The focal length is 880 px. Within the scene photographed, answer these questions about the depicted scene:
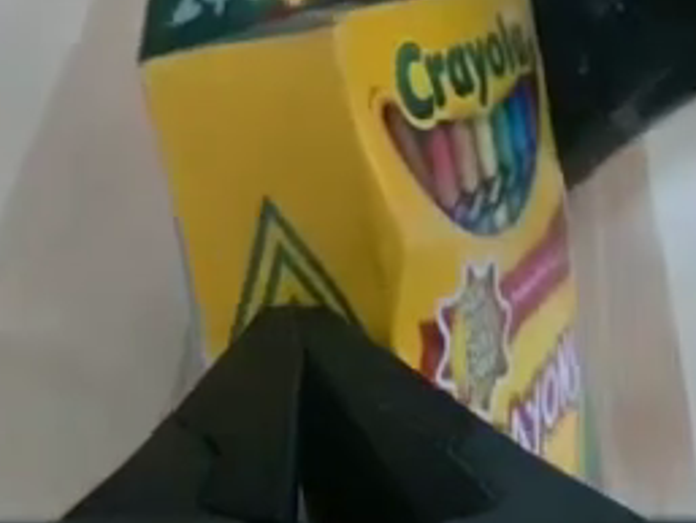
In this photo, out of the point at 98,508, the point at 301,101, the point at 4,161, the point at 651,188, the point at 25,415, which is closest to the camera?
the point at 98,508

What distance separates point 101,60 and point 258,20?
4.09 inches

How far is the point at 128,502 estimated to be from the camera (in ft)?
0.20

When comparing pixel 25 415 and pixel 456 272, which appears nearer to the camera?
pixel 456 272

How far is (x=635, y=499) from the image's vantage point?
22.0 cm

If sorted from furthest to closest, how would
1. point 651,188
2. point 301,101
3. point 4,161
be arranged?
point 651,188, point 4,161, point 301,101

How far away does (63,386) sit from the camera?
161mm

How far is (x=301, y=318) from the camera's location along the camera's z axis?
10.3cm

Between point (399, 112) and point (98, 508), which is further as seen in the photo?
point (399, 112)

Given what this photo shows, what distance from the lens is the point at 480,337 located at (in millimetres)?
121

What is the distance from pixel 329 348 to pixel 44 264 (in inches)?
3.88

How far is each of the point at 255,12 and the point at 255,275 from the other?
36 mm

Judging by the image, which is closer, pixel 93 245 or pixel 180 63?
pixel 180 63

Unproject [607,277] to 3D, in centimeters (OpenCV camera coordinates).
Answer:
(7.1, 0.4, 25.8)

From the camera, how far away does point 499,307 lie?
0.414 feet

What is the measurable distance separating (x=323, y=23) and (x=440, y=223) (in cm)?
2.9

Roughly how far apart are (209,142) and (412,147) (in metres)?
0.03

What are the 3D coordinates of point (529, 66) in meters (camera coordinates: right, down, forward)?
(0.029, -0.032, 0.147)

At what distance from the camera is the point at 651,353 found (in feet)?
0.82

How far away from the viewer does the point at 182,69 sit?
0.333 ft

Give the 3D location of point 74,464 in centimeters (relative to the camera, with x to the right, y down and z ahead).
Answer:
(-4.9, 3.7, 15.6)

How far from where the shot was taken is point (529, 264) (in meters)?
0.14
